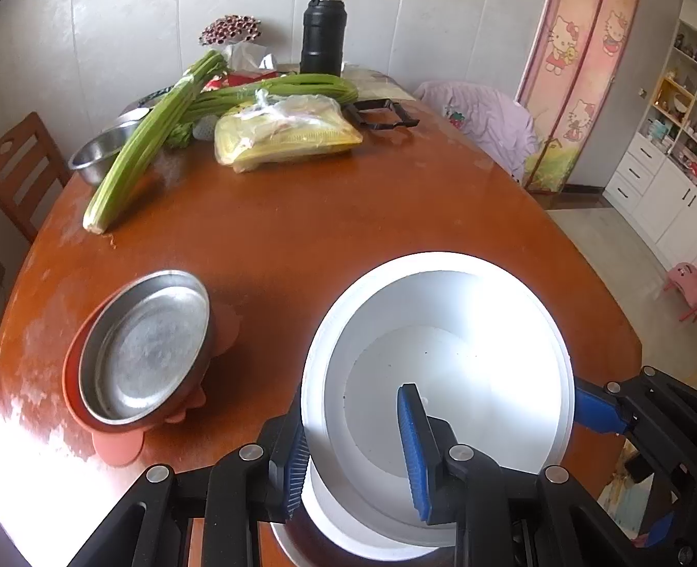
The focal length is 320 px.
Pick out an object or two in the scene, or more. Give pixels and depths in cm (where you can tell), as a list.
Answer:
- bag [286,135]: 41.6 cm
- chair [18,174]
- flask [323,34]
- metal plate [147,344]: 22.4 cm
- mat [116,447]: 15.7 cm
- steel basin [100,156]

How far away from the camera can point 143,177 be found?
42.9cm

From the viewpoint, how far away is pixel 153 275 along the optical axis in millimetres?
247

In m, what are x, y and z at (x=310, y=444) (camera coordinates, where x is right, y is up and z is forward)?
(-0.012, -0.050, 0.089)

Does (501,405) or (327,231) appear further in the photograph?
(327,231)

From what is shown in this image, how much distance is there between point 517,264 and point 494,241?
44mm

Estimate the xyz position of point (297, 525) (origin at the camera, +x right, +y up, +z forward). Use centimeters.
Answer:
(-3.0, -13.2, 13.6)

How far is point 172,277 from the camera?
247 mm

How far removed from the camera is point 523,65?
1162 millimetres

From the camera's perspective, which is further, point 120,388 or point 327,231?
point 327,231

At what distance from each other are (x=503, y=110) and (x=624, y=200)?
2.090 meters

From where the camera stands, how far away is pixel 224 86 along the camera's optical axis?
52.5 centimetres

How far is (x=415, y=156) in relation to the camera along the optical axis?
1.659 ft

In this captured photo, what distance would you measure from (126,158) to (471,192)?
0.506 metres

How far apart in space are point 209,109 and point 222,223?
282mm

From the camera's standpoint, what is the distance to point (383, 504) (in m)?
0.089

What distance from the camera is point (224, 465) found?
0.069m

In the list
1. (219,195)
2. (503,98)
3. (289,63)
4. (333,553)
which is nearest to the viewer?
(333,553)
